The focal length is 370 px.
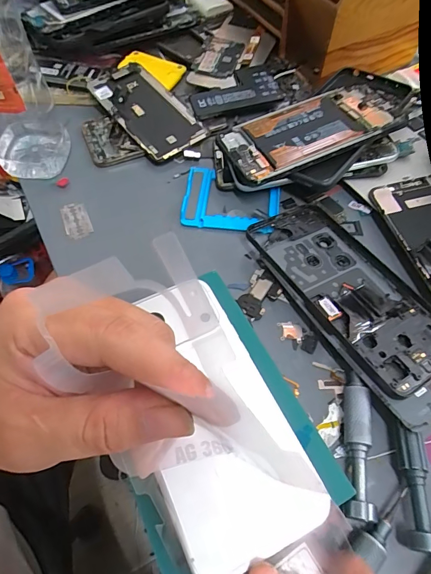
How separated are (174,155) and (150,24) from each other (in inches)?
8.14

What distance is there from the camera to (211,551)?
182 millimetres

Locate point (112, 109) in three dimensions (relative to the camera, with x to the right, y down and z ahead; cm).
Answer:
(-10.5, -18.2, 38.3)

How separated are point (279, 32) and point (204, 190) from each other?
0.236 metres

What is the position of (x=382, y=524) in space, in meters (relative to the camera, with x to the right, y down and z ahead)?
(0.090, 0.127, 0.200)

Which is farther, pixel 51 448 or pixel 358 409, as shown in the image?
pixel 358 409

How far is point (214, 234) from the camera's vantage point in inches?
12.49

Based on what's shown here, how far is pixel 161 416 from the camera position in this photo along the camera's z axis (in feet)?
0.456

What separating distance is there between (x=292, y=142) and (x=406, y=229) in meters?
0.119

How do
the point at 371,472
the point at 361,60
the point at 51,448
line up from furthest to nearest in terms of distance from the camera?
the point at 361,60, the point at 371,472, the point at 51,448

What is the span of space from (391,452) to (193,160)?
0.292m

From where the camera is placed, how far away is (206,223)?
321mm

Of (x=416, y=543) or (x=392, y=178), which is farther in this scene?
(x=392, y=178)

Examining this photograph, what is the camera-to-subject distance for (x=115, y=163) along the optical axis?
0.368 meters

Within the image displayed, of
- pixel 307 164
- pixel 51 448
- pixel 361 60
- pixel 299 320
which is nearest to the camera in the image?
pixel 51 448

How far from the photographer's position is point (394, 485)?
220 millimetres

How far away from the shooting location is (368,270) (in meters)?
0.293

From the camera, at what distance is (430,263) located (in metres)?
0.276

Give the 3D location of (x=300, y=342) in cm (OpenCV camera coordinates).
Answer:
(6.0, 3.9, 26.5)

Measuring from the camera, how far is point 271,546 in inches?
7.23

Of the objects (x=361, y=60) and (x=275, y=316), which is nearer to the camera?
(x=275, y=316)

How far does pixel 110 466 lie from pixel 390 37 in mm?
941

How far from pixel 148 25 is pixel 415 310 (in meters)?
0.434
